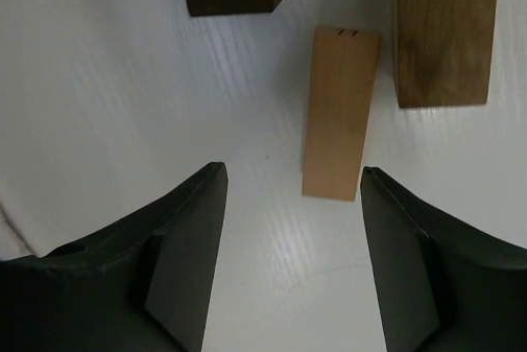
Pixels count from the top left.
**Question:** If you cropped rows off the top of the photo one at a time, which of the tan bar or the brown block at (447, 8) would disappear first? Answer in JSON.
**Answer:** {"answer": "the brown block"}

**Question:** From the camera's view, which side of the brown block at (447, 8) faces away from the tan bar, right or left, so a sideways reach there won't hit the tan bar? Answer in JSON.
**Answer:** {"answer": "right"}

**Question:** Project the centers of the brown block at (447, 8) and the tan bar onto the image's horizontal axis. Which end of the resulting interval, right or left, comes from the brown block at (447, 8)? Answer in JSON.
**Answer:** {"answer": "right"}

